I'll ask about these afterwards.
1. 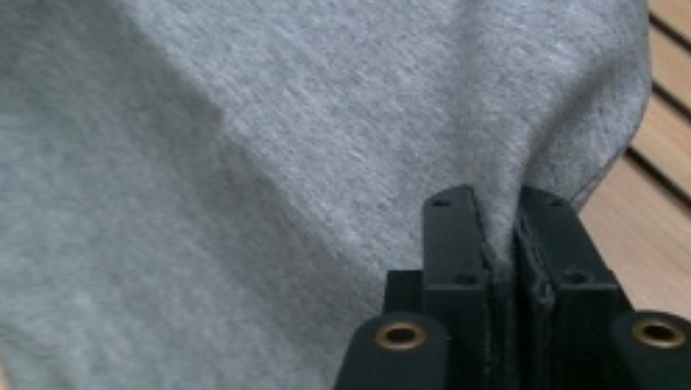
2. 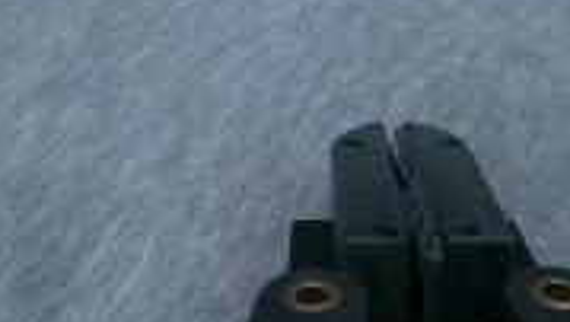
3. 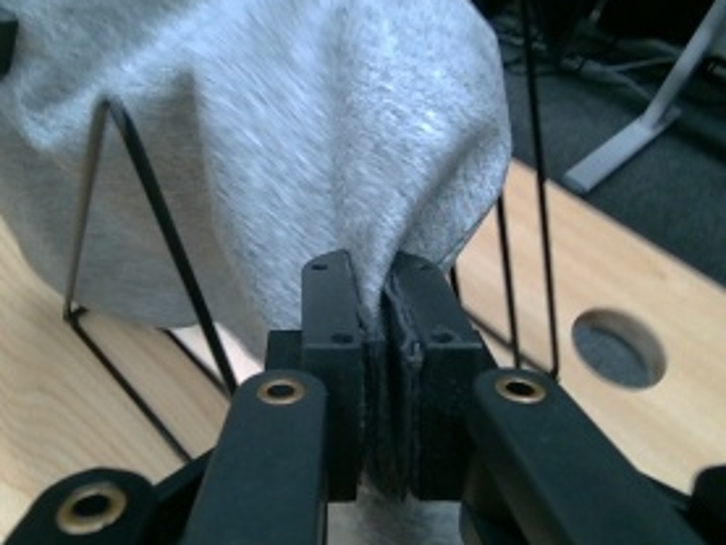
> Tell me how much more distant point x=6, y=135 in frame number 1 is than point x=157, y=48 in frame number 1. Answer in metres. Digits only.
0.060
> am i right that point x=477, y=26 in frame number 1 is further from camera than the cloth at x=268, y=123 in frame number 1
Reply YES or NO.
NO
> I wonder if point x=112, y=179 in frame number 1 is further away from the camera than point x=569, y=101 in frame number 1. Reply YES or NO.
YES
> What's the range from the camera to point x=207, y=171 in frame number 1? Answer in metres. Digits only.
0.170
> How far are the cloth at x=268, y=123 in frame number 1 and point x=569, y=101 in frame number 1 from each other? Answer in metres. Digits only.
0.071
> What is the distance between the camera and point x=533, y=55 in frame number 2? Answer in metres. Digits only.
0.122
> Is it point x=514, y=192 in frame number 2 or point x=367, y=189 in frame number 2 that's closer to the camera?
point x=367, y=189 in frame number 2
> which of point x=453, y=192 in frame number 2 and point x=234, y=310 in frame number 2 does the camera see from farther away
point x=234, y=310 in frame number 2
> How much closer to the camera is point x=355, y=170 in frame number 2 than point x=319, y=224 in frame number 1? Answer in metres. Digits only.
0.038
